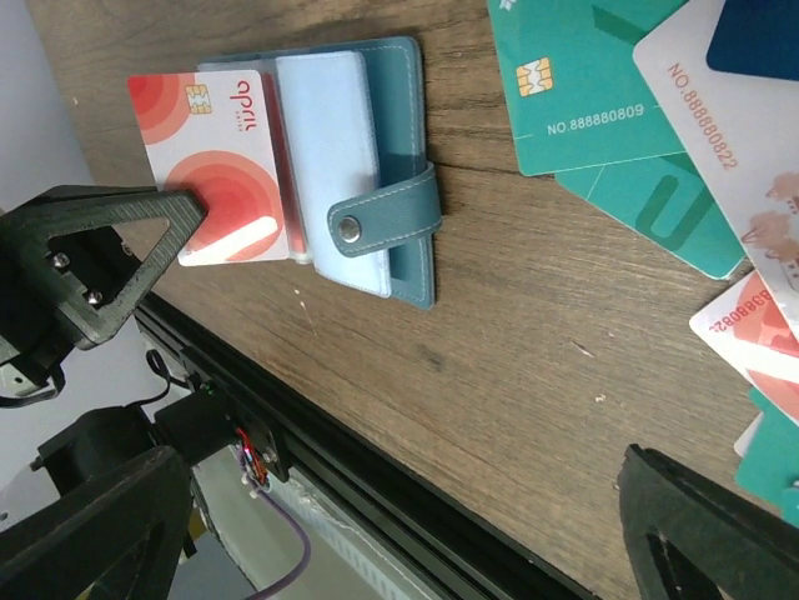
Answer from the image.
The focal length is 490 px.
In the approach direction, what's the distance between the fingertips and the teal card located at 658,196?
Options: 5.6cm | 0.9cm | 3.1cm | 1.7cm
5.6cm
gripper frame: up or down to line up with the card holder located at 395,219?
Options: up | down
up
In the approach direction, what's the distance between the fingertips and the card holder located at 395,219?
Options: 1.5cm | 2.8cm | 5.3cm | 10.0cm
10.0cm
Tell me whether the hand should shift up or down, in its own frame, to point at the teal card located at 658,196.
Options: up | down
up
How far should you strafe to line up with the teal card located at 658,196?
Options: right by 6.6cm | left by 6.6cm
right by 6.6cm
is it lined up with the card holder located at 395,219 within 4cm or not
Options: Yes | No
Yes
